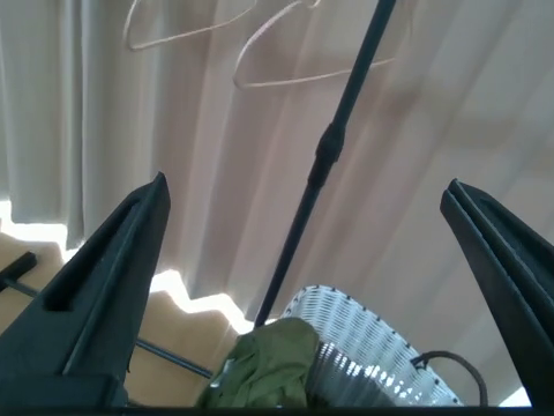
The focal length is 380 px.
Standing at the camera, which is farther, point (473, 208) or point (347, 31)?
point (347, 31)

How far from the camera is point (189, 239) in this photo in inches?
44.77

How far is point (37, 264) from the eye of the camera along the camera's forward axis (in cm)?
107.5

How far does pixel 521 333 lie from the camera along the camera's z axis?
0.128m

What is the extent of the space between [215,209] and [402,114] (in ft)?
1.787

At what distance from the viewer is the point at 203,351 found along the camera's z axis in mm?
1008

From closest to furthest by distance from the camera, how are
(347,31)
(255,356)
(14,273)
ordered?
1. (255,356)
2. (347,31)
3. (14,273)

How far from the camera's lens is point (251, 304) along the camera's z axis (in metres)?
1.145

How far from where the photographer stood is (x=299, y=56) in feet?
2.582

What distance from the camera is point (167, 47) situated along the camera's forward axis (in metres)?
0.830

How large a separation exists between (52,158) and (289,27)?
2.537 ft

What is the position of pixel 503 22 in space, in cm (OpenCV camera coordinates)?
(42.5, -34.7, 69.2)

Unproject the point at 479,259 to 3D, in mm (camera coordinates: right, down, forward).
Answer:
(87, 22, 158)

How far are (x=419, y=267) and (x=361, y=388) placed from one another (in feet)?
1.276

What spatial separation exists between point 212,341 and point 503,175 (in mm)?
848

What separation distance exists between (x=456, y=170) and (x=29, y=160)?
3.811 ft

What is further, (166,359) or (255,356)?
(166,359)

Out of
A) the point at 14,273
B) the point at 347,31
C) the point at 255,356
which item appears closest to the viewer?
the point at 255,356

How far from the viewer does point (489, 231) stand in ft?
0.510

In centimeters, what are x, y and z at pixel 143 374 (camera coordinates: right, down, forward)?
(-32.8, 41.2, 92.5)

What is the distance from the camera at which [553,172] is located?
81.3 centimetres

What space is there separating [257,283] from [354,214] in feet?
1.264
